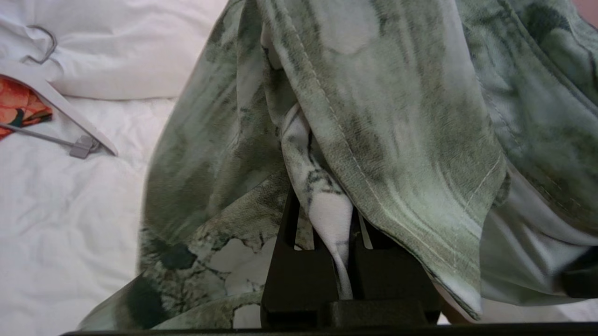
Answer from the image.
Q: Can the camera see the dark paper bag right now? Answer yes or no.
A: no
